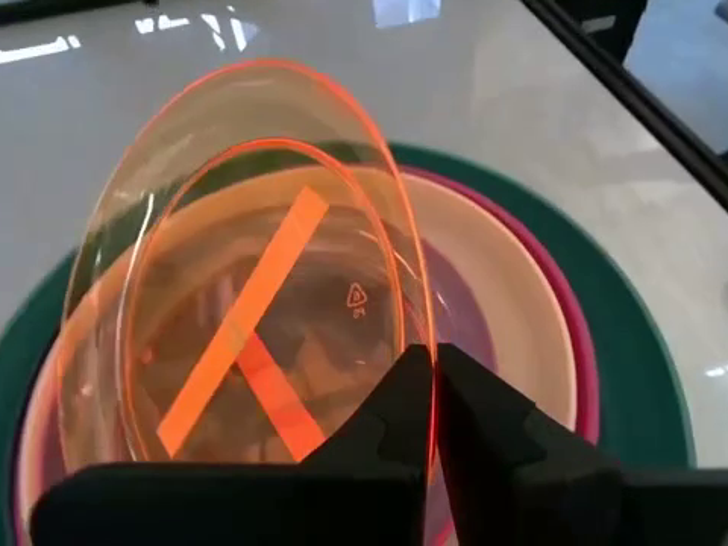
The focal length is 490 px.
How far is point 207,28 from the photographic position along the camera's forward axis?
418 millimetres

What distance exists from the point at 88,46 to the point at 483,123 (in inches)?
13.00

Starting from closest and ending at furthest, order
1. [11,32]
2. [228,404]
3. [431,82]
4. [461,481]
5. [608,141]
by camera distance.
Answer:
[461,481] < [228,404] < [608,141] < [431,82] < [11,32]

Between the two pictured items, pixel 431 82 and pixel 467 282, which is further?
pixel 431 82

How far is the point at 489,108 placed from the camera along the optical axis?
0.331 m

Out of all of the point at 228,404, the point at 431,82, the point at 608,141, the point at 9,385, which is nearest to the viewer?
the point at 228,404

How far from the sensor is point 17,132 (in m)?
0.347

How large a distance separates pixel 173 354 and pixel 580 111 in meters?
0.296

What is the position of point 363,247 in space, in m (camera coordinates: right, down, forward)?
(0.000, -0.007, 0.140)

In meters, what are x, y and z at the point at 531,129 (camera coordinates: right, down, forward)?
(0.109, -0.093, 0.315)

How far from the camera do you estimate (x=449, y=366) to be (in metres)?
0.090

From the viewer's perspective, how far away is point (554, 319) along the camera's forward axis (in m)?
0.172

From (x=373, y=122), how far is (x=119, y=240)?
20.1 cm

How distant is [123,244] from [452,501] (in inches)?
5.58

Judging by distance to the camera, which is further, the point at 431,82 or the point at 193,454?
the point at 431,82

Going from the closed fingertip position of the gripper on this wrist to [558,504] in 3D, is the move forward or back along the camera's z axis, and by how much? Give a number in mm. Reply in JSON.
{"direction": "back", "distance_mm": 62}

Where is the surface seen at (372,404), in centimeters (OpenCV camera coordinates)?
(0.1, 2.0, 7.4)

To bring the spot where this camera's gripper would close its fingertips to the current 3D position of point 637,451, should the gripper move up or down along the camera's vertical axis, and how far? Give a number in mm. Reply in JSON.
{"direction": "down", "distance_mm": 37}

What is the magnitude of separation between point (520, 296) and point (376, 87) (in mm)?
228

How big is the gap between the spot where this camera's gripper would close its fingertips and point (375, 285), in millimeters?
36

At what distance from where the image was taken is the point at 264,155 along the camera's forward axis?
0.517 feet

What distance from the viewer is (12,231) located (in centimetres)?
29.1

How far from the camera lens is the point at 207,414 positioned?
0.149 m

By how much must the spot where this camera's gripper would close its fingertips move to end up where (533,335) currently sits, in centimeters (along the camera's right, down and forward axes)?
(4.5, 0.2, 6.1)

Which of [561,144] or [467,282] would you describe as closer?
[467,282]

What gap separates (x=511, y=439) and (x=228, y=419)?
0.344 ft

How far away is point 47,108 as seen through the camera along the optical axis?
36.3 cm
